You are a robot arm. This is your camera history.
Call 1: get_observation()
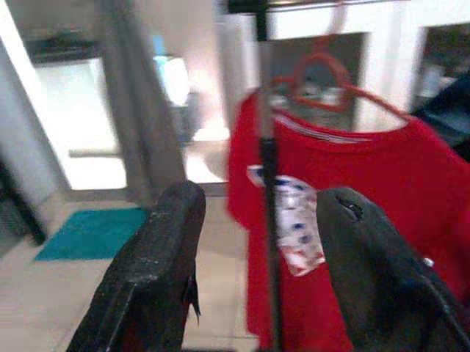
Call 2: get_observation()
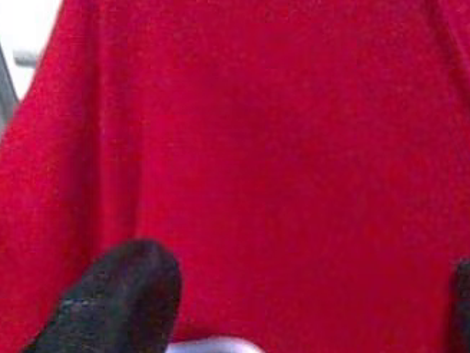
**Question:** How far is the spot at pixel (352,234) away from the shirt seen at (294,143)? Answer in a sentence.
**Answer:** The 3D distance between the spot at pixel (352,234) and the shirt seen at (294,143) comes to 21 millimeters.

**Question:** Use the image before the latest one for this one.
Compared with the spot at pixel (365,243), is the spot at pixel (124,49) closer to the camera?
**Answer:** No

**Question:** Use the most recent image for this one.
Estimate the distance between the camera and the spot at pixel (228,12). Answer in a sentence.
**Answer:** The spot at pixel (228,12) appears at a camera distance of 122 millimeters.

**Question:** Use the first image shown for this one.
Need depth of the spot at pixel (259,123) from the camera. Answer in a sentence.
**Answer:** The camera sees the spot at pixel (259,123) at a depth of 410 millimeters.

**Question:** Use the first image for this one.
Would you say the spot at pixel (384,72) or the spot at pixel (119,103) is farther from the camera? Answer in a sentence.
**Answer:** Between the spot at pixel (384,72) and the spot at pixel (119,103), the one lying at greater depth is the spot at pixel (119,103).

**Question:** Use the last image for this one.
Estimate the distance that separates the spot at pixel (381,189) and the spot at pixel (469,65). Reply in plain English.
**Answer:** Straight-line distance, the spot at pixel (381,189) to the spot at pixel (469,65): 26 millimeters.

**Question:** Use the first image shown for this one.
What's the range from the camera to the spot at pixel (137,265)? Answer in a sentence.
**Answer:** The spot at pixel (137,265) sits 61 millimeters from the camera.

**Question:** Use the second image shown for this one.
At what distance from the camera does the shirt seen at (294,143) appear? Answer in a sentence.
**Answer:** The camera is separated from the shirt seen at (294,143) by 115 millimeters.

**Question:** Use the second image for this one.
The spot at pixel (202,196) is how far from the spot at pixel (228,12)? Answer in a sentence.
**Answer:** The direct distance between the spot at pixel (228,12) and the spot at pixel (202,196) works out to 38 millimeters.

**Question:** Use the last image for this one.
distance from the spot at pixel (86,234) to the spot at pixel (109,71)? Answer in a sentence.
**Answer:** The spot at pixel (109,71) lies at a distance from the spot at pixel (86,234) of about 41 millimeters.

